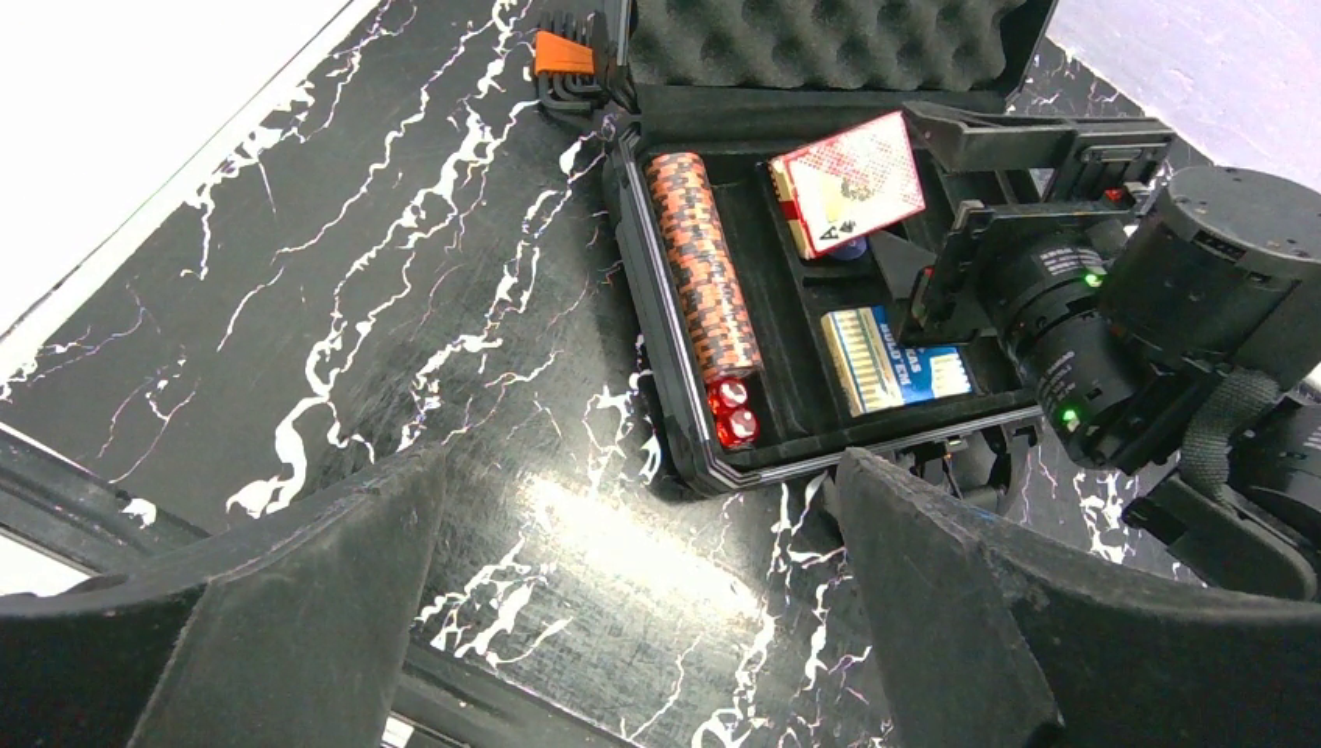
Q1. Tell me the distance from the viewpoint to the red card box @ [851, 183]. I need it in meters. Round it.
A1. I'd say 0.42 meters.

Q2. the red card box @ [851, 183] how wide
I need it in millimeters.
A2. About 81 millimeters across.

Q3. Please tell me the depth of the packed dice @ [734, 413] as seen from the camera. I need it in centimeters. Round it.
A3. I'd estimate 38 centimeters.

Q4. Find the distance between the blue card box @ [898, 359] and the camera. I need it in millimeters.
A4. 416 millimeters or so.

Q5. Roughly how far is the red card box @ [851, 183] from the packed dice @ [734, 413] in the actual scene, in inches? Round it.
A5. I'd say 7 inches.

